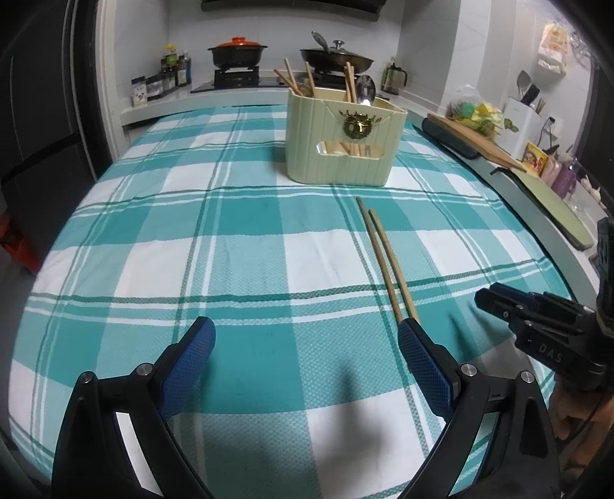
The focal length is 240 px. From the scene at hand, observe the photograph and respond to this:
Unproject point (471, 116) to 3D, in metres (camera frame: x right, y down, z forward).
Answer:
(0.660, -0.546, 0.649)

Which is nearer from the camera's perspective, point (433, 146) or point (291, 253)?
point (291, 253)

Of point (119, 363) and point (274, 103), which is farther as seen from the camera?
point (274, 103)

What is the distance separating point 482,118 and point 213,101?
0.981 m

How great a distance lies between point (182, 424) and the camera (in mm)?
115

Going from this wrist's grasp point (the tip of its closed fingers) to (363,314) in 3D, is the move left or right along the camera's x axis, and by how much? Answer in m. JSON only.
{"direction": "right", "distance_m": 0.050}

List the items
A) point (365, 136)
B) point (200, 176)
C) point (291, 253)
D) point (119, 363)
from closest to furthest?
1. point (119, 363)
2. point (291, 253)
3. point (365, 136)
4. point (200, 176)

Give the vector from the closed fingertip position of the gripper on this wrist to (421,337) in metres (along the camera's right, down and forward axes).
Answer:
(0.053, 0.003, -0.037)

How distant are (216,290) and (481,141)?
0.770m

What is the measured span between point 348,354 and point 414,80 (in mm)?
1305

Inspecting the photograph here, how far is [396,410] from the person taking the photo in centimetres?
13.7

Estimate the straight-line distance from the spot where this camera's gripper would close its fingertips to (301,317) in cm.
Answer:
6.0

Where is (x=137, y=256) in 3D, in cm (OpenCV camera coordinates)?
(-18.1, 0.2, 21.0)

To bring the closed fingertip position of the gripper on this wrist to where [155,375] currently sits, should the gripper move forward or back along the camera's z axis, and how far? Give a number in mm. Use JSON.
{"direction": "back", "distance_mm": 65}

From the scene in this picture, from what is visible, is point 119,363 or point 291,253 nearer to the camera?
point 119,363

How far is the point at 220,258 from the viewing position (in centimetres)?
22.1

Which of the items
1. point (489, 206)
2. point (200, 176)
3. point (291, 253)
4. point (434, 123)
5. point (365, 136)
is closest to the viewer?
point (291, 253)

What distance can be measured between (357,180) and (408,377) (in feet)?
0.893

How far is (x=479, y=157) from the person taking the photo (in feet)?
1.434

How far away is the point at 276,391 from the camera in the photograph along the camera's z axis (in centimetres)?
14.4

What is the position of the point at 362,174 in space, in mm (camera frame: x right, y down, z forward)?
(84, -117, 326)

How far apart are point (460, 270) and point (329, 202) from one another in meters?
0.188

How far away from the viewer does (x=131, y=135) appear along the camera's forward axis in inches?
23.18

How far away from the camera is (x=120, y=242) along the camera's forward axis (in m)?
0.221

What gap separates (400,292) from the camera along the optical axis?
0.706 ft

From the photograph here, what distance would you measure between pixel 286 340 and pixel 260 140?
400 millimetres

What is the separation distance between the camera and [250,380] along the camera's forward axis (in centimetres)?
14.8
